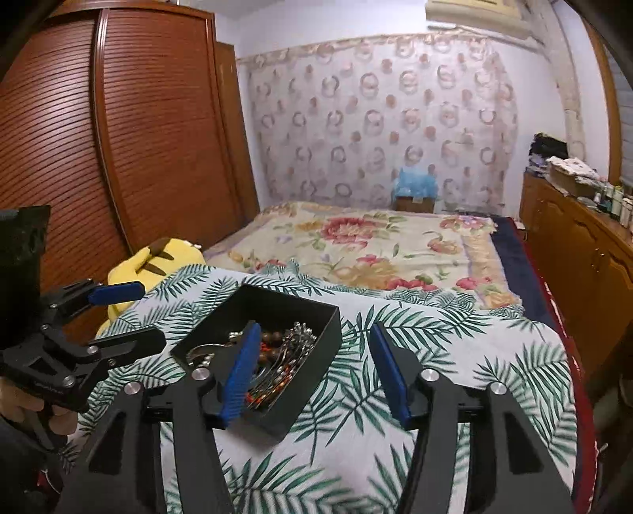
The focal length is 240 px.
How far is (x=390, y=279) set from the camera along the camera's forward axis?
0.797m

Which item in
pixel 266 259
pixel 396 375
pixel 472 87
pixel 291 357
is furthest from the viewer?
pixel 472 87

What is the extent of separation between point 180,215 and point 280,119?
1.437 metres

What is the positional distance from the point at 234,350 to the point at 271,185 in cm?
238.3

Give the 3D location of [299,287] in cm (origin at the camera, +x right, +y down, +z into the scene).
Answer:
(-2.3, 3.0, 35.8)

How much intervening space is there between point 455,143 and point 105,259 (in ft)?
7.469

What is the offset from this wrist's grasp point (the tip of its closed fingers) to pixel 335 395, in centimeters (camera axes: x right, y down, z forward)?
(1.8, 8.5, 7.9)

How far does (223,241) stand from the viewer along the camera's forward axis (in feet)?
3.666

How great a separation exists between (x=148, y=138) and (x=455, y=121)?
1.987m

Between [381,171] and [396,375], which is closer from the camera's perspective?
[396,375]

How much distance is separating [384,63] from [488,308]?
1884 mm

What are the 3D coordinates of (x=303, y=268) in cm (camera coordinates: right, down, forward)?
(-4.5, 0.7, 92.3)

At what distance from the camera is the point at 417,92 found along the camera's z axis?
1400mm

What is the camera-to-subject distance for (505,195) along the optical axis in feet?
4.935

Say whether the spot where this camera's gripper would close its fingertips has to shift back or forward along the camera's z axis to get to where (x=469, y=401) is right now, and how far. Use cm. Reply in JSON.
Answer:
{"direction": "back", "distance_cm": 7.1}

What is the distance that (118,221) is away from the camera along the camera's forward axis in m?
0.718

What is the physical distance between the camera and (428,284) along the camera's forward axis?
2.432ft

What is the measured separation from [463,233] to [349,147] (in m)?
1.259

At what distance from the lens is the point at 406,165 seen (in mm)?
1775

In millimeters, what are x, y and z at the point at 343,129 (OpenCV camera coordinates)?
(232, -1139, 1784)

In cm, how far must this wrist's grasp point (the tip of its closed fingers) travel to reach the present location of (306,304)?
12.0

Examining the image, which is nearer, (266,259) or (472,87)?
(266,259)

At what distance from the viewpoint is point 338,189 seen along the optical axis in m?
2.087

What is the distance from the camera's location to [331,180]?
206.4 centimetres

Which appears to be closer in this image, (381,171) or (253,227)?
(253,227)

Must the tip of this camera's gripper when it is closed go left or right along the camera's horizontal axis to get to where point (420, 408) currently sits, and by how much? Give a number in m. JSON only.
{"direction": "right", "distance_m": 0.031}

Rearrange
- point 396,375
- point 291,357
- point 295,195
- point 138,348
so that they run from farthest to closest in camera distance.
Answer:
1. point 295,195
2. point 291,357
3. point 138,348
4. point 396,375
